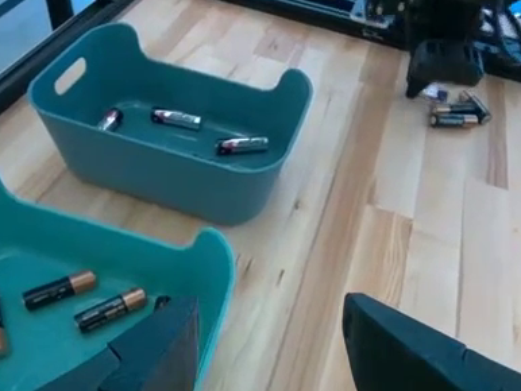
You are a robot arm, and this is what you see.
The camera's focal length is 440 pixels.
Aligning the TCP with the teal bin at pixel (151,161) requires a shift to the left.
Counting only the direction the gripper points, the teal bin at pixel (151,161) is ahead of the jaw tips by 0.224 m.
